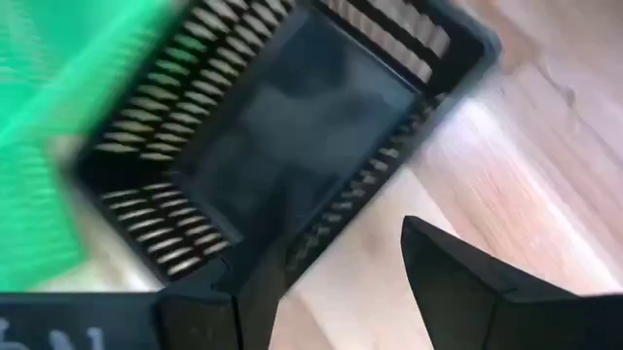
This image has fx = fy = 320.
Estimate how far from the lens the point at 19,150 is. Report lengths in cm.
18.6 cm
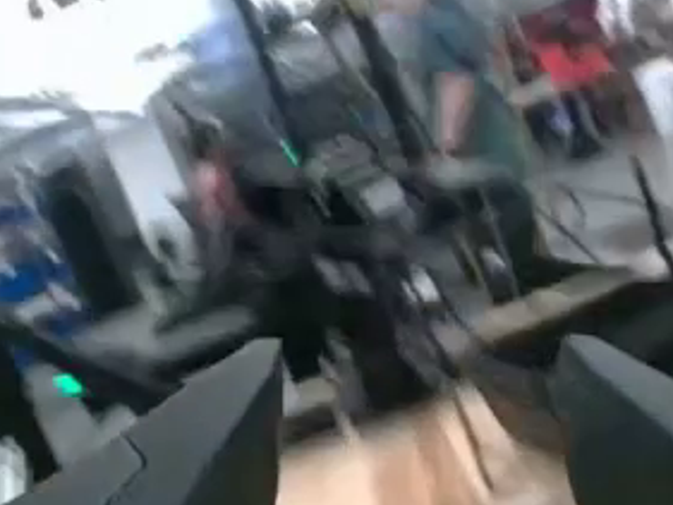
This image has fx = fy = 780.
Estimate how far from the lens the point at 477,443 is. Report lengths in cm.
67.3 cm
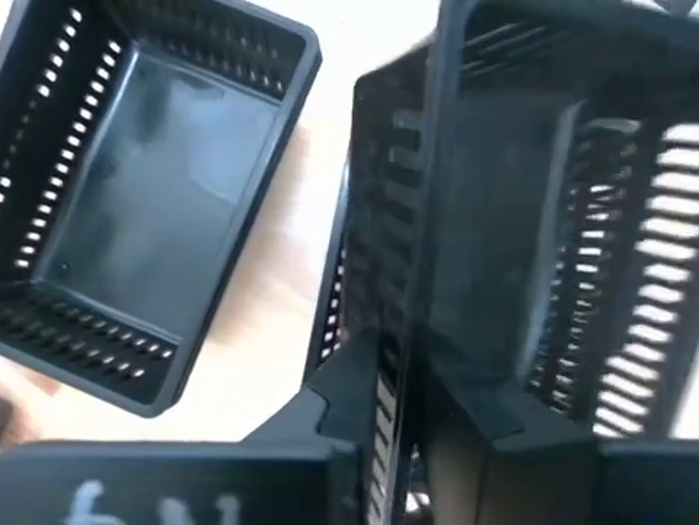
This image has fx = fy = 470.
Estimate how far from the lens the point at 60,266 is. Report lengths in cm.
24.9 cm
